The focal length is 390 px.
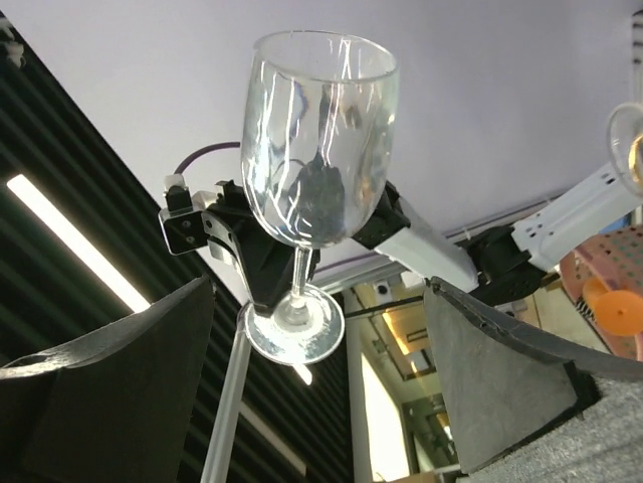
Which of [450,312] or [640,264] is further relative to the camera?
[640,264]

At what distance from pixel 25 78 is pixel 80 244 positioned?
2.916ft

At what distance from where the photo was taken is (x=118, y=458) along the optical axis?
80mm

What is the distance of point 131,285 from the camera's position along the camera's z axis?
2.27 meters

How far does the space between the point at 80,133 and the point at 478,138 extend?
231.3 centimetres

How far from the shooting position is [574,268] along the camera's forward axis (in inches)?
32.46

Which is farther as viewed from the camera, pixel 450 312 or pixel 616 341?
pixel 616 341

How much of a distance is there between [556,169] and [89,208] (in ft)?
7.61

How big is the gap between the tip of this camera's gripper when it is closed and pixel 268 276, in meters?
0.14

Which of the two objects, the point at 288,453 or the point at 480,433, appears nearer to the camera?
the point at 480,433

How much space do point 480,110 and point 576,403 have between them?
29.61 inches

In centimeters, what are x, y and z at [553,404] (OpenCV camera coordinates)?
(4.0, 2.8, 6.6)

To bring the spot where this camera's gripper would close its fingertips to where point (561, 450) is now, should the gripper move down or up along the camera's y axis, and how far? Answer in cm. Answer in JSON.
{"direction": "down", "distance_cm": 1.9}

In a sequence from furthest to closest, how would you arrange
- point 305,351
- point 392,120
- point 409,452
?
1. point 409,452
2. point 305,351
3. point 392,120

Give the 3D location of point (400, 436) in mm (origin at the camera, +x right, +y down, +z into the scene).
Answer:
(936, 2288, 4619)

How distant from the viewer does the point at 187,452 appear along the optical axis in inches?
90.05

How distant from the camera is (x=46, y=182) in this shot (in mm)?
2037

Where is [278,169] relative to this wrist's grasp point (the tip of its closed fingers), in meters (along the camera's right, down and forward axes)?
(-0.015, -0.045, 0.004)

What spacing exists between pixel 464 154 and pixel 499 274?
0.33 m

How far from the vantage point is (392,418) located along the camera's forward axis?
15.243ft

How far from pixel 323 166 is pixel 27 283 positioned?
2.12 metres

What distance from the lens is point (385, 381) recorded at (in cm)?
494.1

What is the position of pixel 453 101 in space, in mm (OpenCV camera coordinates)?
(239, -256, 707)

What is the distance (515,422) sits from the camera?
0.260 ft

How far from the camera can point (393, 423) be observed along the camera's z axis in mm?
4610

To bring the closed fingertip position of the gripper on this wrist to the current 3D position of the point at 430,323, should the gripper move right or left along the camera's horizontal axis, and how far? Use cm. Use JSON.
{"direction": "right", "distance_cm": 4.1}

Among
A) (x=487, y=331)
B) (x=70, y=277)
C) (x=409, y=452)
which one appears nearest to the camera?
(x=487, y=331)
